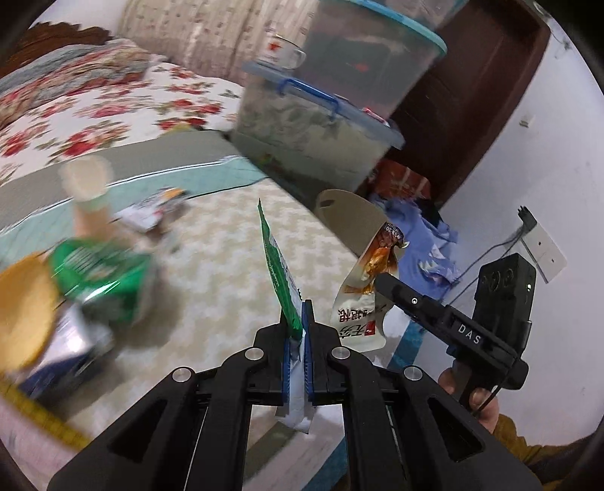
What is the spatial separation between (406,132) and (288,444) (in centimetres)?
142.6

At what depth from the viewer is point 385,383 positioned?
2.64 inches

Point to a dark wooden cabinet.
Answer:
(472,98)

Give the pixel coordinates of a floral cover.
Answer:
(94, 110)

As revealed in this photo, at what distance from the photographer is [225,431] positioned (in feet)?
0.139

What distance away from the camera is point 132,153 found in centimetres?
31.8

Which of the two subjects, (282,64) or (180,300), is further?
(282,64)

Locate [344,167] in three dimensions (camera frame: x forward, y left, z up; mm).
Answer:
(550, -122, 219)

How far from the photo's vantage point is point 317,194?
24.60 inches

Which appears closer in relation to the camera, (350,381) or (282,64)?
(350,381)

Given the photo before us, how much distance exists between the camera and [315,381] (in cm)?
6.8

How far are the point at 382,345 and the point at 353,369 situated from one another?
18.1 cm

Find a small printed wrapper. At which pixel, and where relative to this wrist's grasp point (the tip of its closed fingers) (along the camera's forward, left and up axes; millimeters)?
(155, 212), offset (91, 157, 81)

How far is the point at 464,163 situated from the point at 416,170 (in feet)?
1.014

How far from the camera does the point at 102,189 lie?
0.139 metres

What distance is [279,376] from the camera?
0.069 m

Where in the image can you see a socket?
(540,246)

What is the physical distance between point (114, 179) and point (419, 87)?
147.1 centimetres

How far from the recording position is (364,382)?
6.2 centimetres

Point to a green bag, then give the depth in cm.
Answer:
[102, 276], 12.1 cm

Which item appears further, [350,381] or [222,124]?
[222,124]

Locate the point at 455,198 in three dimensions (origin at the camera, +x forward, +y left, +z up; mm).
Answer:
(1022, -867, 302)
